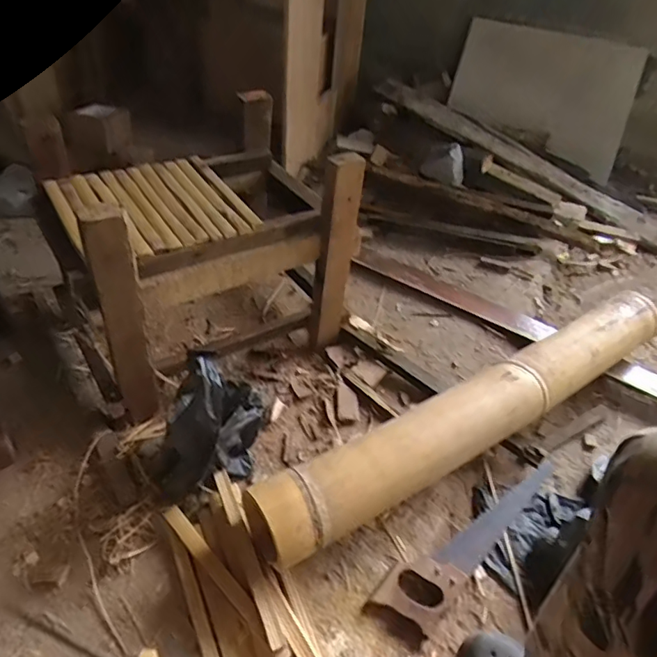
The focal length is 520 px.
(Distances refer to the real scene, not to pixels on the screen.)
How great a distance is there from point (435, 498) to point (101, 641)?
540 millimetres

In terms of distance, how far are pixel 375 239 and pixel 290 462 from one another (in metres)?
0.766

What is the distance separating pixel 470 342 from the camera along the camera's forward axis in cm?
117.4

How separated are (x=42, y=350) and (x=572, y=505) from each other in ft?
3.440

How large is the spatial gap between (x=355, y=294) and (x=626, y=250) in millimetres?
935

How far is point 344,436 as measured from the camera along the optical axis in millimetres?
962

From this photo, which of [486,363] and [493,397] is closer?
[493,397]

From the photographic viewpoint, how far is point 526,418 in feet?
2.951

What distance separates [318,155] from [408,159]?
0.300m

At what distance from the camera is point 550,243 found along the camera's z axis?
1.472m

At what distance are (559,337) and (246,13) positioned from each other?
133.4cm

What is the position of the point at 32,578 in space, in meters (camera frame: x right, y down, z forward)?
(-0.415, 0.349, 0.729)

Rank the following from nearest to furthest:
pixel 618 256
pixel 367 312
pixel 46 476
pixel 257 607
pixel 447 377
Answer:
pixel 257 607, pixel 46 476, pixel 447 377, pixel 367 312, pixel 618 256

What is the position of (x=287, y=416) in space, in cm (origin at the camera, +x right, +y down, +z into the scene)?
(-7.7, 16.6, 97.9)

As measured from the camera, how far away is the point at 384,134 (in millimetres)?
1755

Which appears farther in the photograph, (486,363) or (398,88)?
(398,88)

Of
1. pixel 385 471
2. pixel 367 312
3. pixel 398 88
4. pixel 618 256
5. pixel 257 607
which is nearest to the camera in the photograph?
pixel 257 607

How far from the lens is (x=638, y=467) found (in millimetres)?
468

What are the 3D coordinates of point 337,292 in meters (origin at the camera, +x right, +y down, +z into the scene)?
(0.018, -0.070, 1.020)

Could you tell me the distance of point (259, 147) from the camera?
3.484 feet

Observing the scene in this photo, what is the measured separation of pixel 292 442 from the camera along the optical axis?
0.932 meters

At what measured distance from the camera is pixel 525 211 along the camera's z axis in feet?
4.867

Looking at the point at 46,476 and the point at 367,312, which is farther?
the point at 367,312
